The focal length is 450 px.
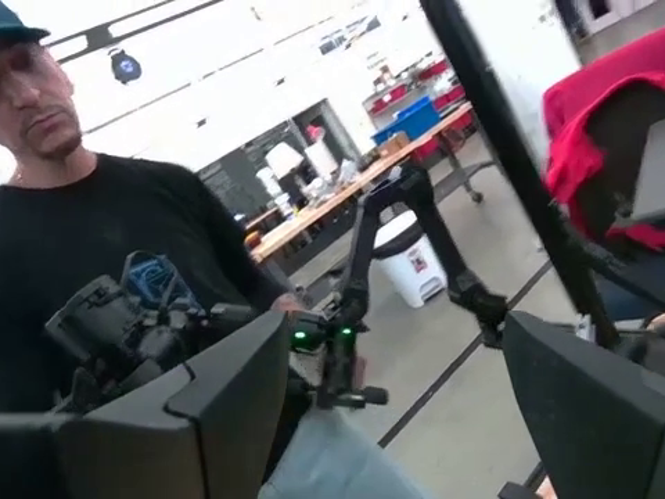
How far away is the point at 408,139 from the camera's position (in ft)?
11.427

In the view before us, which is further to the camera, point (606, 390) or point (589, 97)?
point (589, 97)

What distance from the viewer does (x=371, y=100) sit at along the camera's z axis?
15.949 ft

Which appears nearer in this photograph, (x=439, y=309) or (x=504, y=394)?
(x=504, y=394)

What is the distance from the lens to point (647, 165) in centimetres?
103.0

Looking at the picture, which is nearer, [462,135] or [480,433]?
[480,433]

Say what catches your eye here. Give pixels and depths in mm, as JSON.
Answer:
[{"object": "dark shirt", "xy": [64, 264], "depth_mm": 587}]

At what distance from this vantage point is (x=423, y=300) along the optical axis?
3245 millimetres

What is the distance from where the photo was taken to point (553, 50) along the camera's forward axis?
3.850 meters

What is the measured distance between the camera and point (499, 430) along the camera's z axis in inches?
73.29

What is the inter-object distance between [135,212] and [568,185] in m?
1.307

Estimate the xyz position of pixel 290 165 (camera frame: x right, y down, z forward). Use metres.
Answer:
(-0.319, -0.642, 3.463)

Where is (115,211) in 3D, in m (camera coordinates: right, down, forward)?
(-0.302, -0.053, 0.642)

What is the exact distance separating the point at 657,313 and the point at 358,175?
9.400 ft

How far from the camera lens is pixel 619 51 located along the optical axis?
133.5 centimetres

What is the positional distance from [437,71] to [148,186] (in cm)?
481.5

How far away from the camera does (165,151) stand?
161.19 inches

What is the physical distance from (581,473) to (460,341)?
270.0 centimetres
